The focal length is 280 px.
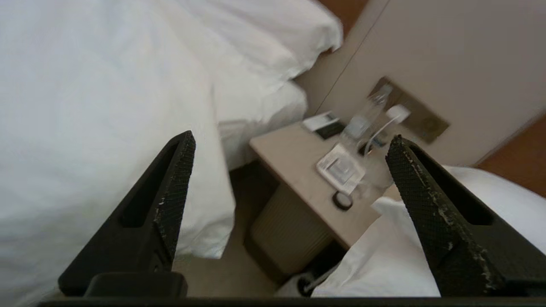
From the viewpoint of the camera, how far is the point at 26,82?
0.419 m

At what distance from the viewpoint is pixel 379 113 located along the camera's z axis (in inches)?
38.22

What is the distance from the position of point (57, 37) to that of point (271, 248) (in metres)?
0.836

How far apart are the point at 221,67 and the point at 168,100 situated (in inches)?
11.98

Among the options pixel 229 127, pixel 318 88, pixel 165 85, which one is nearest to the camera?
pixel 165 85

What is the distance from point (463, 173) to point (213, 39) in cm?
82.6

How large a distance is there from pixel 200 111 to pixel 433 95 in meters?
0.744

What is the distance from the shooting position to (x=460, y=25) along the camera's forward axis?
2.594 feet

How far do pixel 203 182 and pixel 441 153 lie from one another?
79.9 cm

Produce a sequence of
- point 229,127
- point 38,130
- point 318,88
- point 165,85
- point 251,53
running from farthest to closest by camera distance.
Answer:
point 318,88
point 251,53
point 229,127
point 165,85
point 38,130

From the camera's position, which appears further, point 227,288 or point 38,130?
point 227,288

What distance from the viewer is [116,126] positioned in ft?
1.540

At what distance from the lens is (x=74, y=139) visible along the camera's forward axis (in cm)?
43.7

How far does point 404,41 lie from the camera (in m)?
0.895

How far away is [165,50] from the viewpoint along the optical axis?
0.625 metres

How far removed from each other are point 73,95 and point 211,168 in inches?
10.55

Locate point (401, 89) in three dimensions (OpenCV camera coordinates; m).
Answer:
(0.442, -0.213, 0.935)

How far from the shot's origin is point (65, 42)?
1.667ft

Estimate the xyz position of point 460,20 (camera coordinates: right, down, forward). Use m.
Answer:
(0.546, -0.381, 0.787)

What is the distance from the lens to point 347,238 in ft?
2.253

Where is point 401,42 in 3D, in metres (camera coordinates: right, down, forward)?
(0.425, -0.361, 0.901)

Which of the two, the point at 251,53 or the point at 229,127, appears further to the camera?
the point at 251,53
